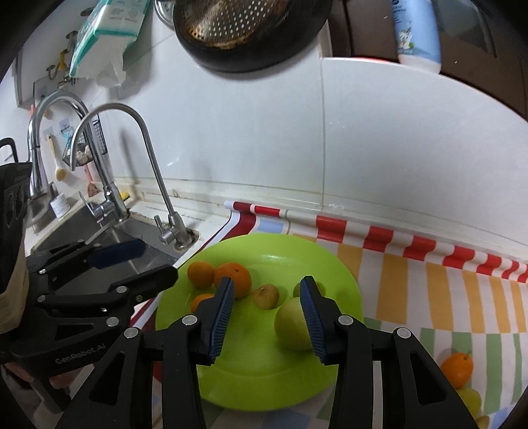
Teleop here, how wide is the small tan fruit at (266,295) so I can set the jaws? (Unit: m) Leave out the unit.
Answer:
0.028
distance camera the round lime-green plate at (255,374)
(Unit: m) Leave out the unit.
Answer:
0.143
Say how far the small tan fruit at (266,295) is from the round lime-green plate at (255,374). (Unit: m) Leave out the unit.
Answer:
0.081
